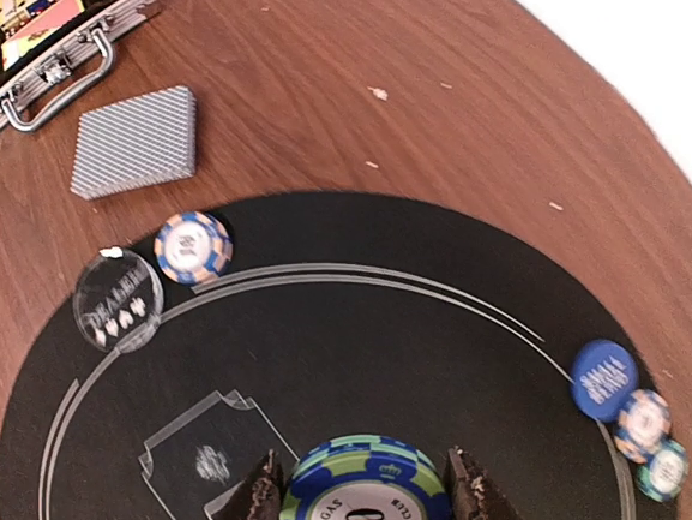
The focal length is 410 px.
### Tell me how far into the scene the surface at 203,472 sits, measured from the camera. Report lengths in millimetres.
197 millimeters

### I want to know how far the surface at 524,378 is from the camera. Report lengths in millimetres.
210 millimeters

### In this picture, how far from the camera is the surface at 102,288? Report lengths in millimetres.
215 millimeters

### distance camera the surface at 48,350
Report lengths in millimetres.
211 millimeters

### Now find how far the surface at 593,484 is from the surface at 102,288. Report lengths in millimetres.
322 millimeters

